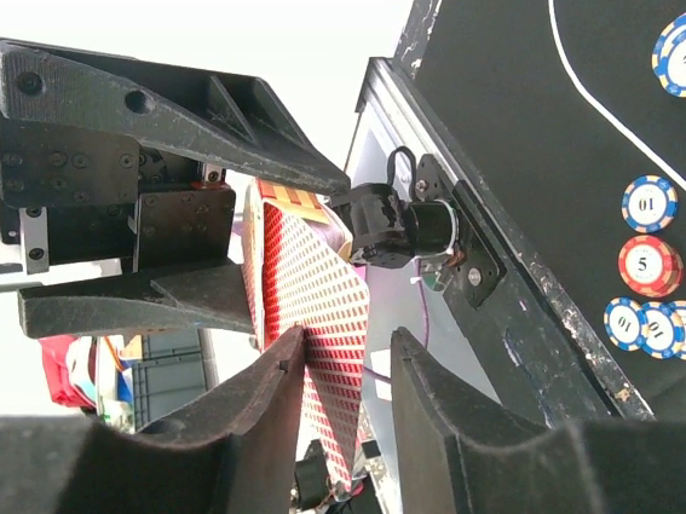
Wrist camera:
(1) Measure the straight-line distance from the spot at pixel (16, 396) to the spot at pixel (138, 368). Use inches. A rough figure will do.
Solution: 25 in
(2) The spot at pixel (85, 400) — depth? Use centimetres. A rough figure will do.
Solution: 231 cm
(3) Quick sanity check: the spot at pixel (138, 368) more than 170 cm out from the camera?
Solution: yes
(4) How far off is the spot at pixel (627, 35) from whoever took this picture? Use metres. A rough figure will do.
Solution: 0.34 m
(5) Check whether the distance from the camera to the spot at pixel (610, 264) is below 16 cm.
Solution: no
